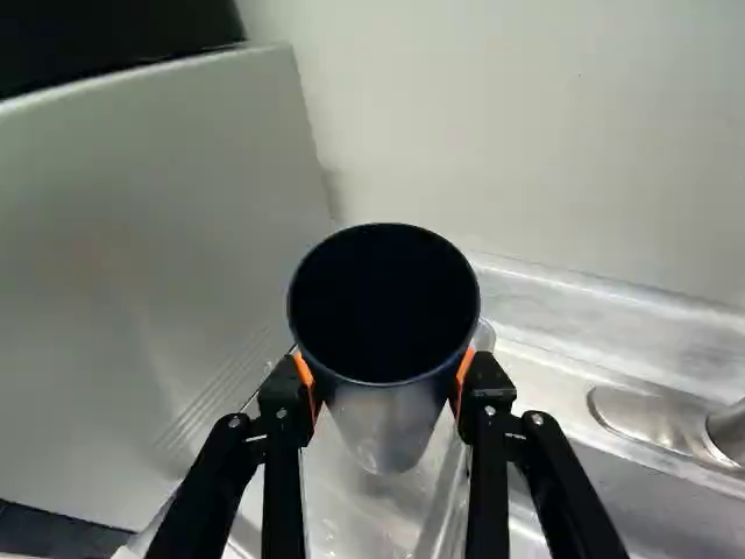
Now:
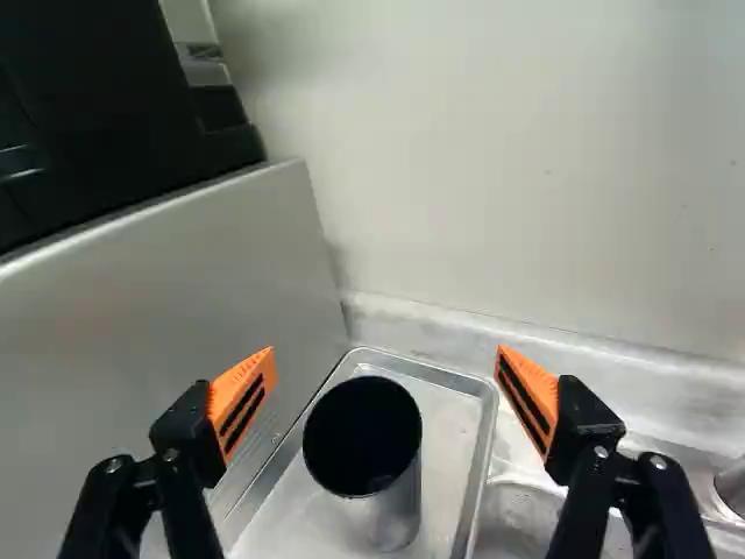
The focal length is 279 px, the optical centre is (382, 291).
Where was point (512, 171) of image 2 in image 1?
[542, 73]
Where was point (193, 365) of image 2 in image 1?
[167, 278]
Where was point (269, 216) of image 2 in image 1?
[250, 111]
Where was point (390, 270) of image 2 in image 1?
[390, 200]
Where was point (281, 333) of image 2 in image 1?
[268, 257]
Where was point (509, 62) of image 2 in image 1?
out of view
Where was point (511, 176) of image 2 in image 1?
[540, 79]
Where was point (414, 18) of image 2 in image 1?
out of view
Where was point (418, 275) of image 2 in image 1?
[420, 206]
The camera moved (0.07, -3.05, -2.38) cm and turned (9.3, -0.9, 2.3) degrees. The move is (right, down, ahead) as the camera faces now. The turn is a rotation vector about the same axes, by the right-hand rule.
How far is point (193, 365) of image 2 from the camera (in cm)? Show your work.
Same point in image 1: (167, 278)
Lens distortion: small
Without the rotation = (167, 278) rotated by (-9.3, 0.9, -2.3) degrees = (173, 332)
Disparity in y = 332 - 365 = -33 px
Pixels from centre = 332 - 291 = 41 px
Depth = (focal length · move down - pixels from centre · move ahead) / disparity = (279 · (-3.05) - 41 · (-2.38)) / (-33) = (-850.95 - (-97.58)) / (-33) = -753.37 / (-33) = 22.8 cm
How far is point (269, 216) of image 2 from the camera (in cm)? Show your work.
Same point in image 1: (250, 111)
Lens distortion: small
Without the rotation = (250, 111) rotated by (-9.3, 0.9, -2.3) degrees = (260, 175)
Disparity in y = 175 - 216 = -41 px
Pixels from centre = 175 - 291 = -116 px
Depth = (focal length · move down - pixels from centre · move ahead) / disparity = (279 · (-3.05) - (-116) · (-2.38)) / (-41) = (-850.95 - 276.08) / (-41) = -1127.03 / (-41) = 27.5 cm
